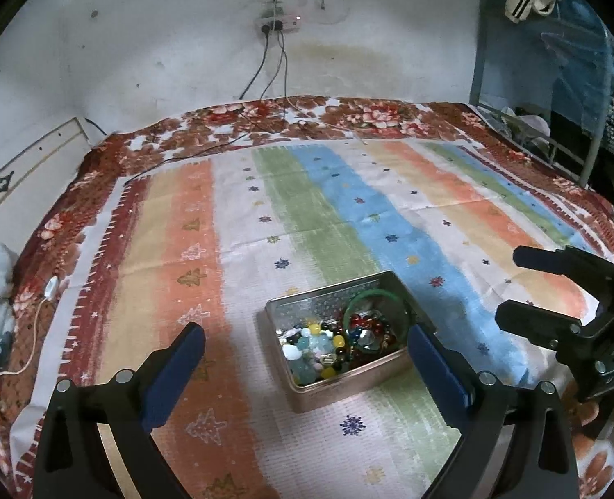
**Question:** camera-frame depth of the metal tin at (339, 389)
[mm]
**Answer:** 185 mm.

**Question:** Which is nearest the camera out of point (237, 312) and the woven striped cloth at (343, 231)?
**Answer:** Point (237, 312).

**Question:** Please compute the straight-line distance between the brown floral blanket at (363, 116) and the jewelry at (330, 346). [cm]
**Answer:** 97.5 cm.

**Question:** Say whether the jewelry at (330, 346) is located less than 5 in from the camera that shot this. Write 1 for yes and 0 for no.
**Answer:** 0

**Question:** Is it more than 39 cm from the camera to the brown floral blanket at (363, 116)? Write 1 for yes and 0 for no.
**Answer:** 1

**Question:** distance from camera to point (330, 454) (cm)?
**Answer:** 17.0 cm.

